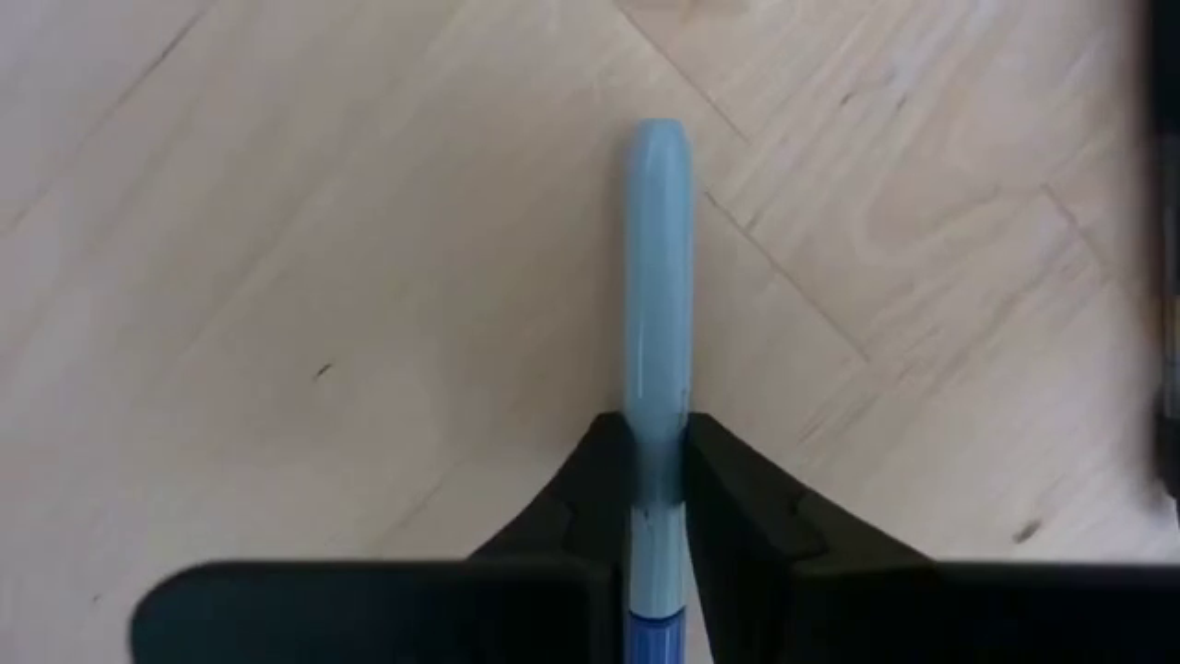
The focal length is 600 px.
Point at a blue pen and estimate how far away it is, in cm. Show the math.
Pixel: (657, 277)
Edge pixels: (624, 391), (690, 391)
Size in the image = 690 - 624 = 66 px
Actual size ≈ 1.1 cm
Distance = focal length · actual size / size in the image = 600 · 1.1 / 66 = 10.0 cm
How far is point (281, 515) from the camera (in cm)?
10.5
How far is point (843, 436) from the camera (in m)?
0.115
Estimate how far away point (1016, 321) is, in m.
0.113
